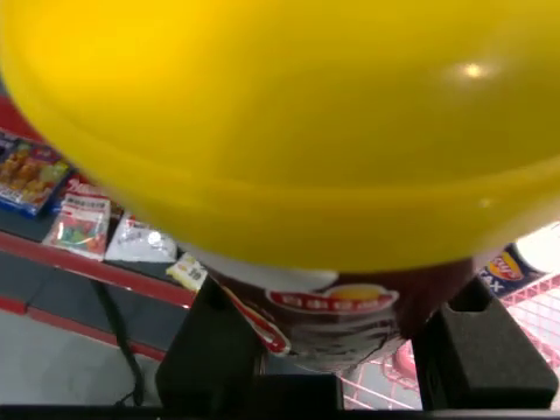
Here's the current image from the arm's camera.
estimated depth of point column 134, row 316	108.7 cm
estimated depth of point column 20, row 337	112.1 cm
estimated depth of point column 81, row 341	112.3 cm
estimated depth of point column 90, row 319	108.7 cm
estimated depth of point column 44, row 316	111.3 cm
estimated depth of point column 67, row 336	112.7 cm
